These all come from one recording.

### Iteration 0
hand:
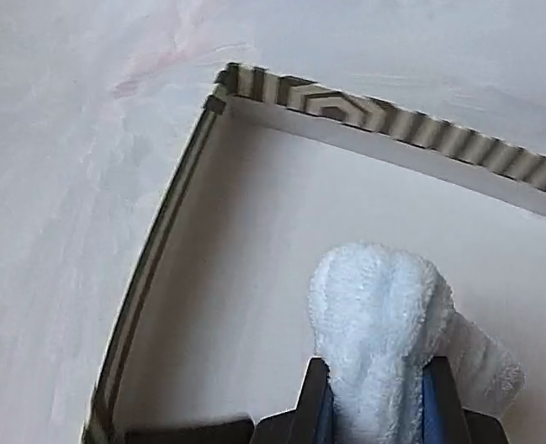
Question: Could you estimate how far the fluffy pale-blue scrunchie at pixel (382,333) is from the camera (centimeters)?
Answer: 10.7

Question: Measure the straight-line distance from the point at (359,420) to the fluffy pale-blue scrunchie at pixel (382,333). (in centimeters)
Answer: 2.0

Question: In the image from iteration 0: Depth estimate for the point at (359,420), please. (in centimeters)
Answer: 10.5


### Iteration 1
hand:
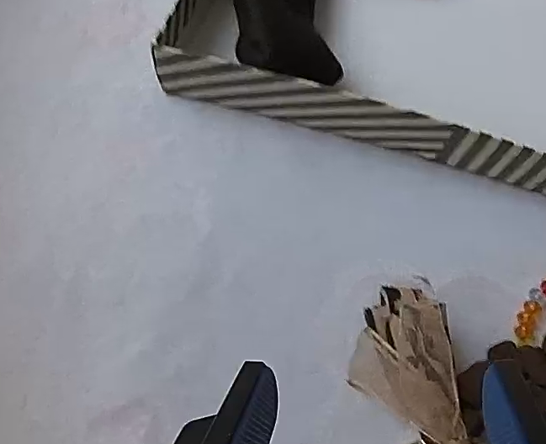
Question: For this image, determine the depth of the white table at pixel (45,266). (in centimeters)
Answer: 22.4

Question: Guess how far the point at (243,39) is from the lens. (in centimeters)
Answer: 23.0

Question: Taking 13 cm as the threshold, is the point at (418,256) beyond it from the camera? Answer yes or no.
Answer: Yes.

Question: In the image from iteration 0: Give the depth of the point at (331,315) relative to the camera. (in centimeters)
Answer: 11.2

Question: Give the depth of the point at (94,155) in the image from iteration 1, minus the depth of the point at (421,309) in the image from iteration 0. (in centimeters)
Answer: 13.9

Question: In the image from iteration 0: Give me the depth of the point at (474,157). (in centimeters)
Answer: 18.9

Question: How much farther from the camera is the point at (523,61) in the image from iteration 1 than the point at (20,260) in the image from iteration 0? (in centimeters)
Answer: 9.5

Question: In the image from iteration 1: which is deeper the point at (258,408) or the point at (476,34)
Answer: point at (476,34)

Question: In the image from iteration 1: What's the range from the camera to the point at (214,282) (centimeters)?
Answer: 22.3

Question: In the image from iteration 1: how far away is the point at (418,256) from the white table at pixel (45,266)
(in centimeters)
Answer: 17.3

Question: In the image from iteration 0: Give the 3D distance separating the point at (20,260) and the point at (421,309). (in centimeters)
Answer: 15.6

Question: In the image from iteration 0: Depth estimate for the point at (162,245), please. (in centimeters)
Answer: 16.7

